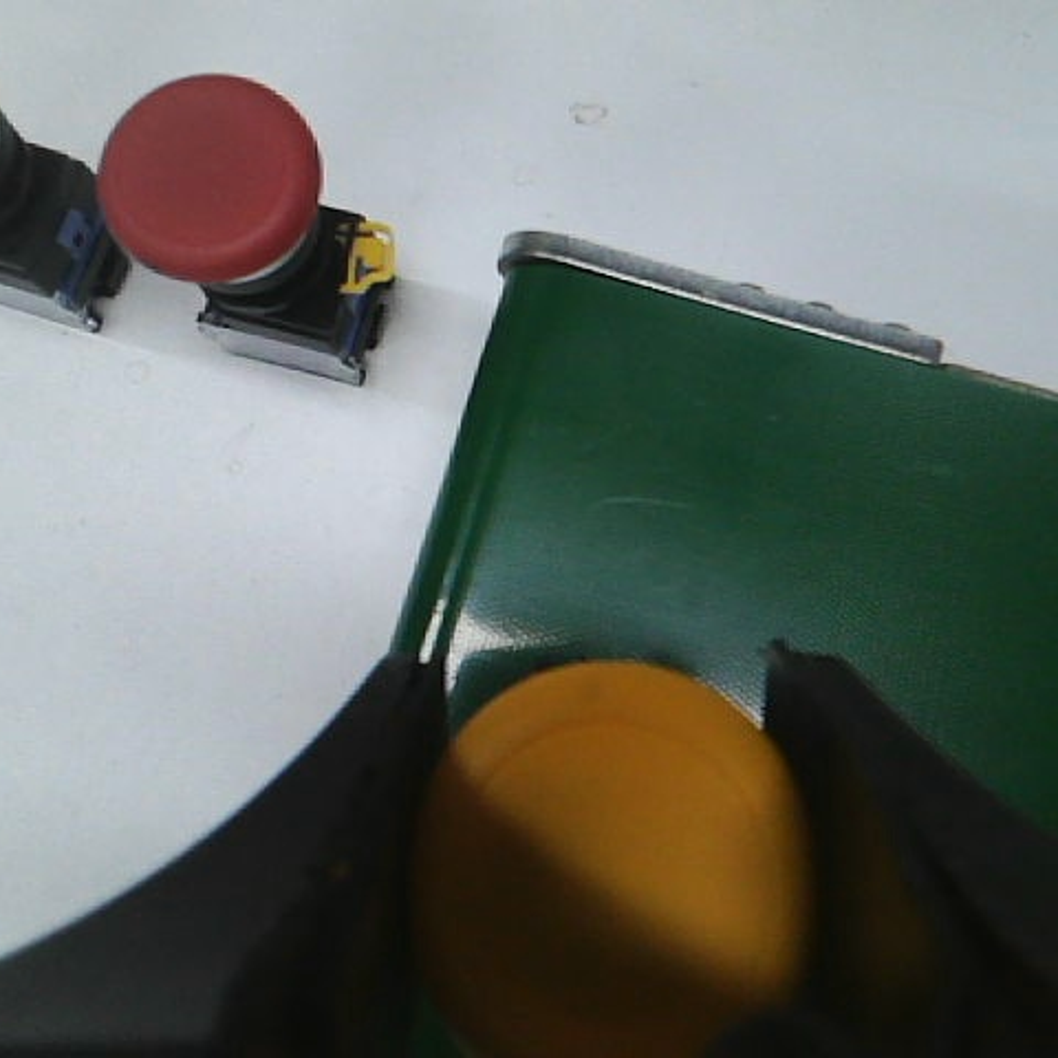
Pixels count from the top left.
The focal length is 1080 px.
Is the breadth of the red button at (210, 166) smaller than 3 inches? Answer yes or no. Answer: yes
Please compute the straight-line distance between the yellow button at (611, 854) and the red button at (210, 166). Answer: 5.6 inches
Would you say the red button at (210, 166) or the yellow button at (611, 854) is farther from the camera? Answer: the red button
